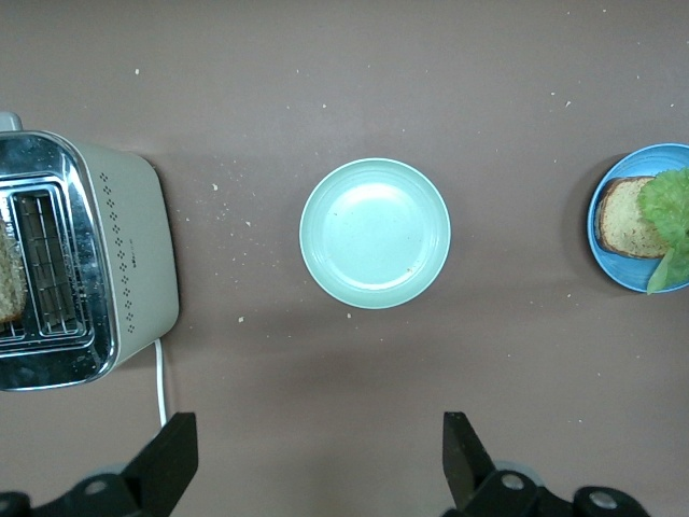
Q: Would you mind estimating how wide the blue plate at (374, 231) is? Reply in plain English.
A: Approximately 198 millimeters.
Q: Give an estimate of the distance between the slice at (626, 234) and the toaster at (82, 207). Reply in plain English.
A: Somewhere around 640 millimeters.
